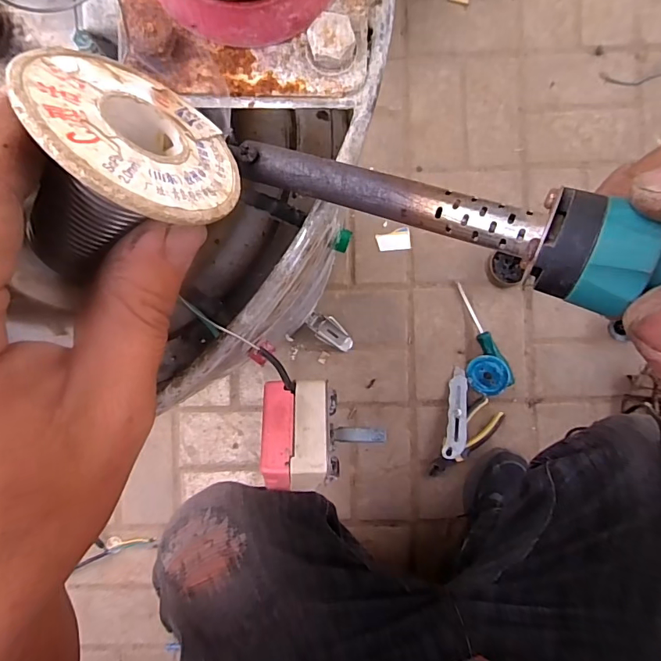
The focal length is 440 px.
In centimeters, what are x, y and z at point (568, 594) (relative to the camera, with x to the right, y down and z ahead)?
(20.4, 22.6, 37.4)

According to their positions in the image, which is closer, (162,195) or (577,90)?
(162,195)

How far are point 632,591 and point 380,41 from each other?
16.84 inches

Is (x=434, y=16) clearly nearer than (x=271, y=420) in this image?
No

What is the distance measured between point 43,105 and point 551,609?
48.2cm

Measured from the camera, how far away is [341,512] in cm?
73.3

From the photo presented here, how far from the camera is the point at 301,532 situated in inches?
14.71

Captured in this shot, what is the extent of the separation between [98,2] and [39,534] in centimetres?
16.8

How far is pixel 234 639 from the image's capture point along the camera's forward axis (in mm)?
328

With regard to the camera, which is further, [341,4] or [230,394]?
[230,394]

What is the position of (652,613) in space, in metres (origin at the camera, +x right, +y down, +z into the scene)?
(0.254, 0.224, 0.344)

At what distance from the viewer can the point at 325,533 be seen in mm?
397

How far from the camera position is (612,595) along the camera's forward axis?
355 millimetres

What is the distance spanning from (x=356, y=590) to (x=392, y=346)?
0.42 meters

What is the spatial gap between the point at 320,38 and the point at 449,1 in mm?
780

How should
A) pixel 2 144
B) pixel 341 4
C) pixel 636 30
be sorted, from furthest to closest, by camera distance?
pixel 636 30, pixel 341 4, pixel 2 144

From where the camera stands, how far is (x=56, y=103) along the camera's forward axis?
9.4 centimetres

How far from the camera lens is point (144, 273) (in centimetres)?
11.3

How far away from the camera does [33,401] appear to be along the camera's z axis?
9.4 cm

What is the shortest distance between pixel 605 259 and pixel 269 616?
34.8 cm

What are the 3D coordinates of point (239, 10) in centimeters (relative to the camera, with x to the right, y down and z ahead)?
(-2.9, -10.2, 13.9)

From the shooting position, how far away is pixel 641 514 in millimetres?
332

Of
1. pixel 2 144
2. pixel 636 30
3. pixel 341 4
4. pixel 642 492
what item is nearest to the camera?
pixel 2 144
